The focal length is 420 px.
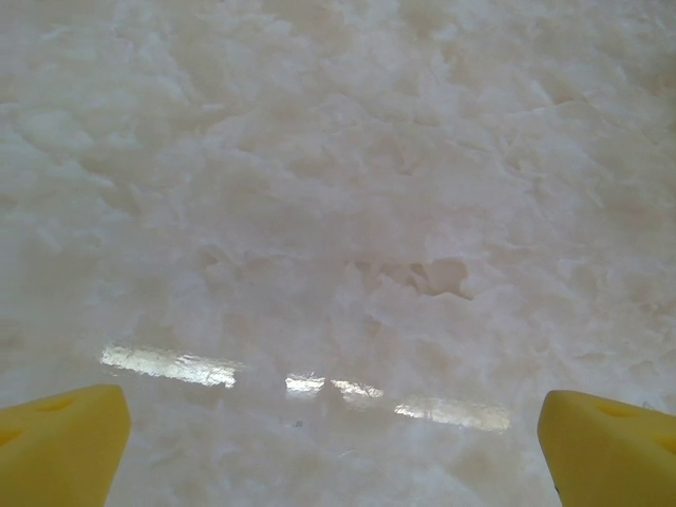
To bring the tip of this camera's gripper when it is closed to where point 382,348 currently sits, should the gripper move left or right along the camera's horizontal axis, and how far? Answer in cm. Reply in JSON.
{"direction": "right", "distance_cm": 3.1}

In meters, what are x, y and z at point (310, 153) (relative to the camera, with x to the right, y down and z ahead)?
(-0.014, -0.070, 0.281)

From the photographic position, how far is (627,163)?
1.063 ft

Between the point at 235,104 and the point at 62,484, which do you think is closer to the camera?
the point at 62,484

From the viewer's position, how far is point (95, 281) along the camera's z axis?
238 millimetres

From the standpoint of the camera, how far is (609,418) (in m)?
0.075

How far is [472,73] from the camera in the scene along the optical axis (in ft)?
1.061

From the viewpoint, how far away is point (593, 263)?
29.3 cm

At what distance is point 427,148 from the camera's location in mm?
297

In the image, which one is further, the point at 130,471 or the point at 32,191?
the point at 32,191

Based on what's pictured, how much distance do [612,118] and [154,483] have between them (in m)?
0.413

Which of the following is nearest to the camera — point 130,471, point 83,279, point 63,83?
point 130,471

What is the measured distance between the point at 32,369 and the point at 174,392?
76 mm

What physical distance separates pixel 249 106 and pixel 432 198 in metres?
0.141

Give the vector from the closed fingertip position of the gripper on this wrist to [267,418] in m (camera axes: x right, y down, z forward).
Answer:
(-0.036, 0.056, 0.138)

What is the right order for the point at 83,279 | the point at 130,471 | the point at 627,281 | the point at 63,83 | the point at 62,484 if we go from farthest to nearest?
the point at 627,281 → the point at 63,83 → the point at 83,279 → the point at 130,471 → the point at 62,484

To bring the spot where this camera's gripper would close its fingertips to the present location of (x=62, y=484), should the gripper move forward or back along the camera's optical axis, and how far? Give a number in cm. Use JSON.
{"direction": "back", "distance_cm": 2.1}

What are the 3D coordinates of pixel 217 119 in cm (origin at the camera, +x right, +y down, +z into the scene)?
(-7.7, -9.2, 27.8)

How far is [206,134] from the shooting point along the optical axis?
0.274 metres

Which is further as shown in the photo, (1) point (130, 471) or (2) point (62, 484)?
(1) point (130, 471)

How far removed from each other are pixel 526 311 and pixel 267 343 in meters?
0.170

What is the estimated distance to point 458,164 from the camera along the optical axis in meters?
0.297

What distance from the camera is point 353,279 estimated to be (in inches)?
10.32

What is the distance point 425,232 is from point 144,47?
9.12 inches

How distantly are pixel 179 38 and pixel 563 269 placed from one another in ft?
1.033

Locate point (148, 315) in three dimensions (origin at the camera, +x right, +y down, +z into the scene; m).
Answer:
(-0.105, 0.033, 0.238)

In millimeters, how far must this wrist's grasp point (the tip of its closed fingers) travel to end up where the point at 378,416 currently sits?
161
